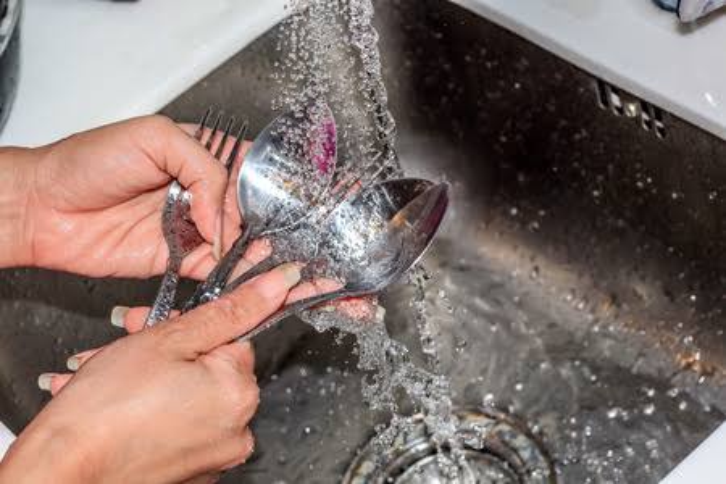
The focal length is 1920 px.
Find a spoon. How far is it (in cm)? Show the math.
Pixel: (373, 241)
Opposite edges: (239, 339), (446, 184)
Apparent size = √((446 - 239)² + (339 - 184)²) = 259 px
Physical size ≈ 12.1 cm
Depth = focal length · physical size / apparent size = 1920 · 12.1 / 259 = 89.7 cm
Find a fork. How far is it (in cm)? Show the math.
Pixel: (183, 218)
Opposite edges: (147, 326), (221, 113)
Apparent size = √((221 - 147)² + (326 - 113)²) = 225 px
Physical size ≈ 10.4 cm
Depth = focal length · physical size / apparent size = 1920 · 10.4 / 225 = 88.7 cm
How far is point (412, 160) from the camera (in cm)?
106.5
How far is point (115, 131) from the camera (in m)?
0.87
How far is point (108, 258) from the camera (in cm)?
91.4
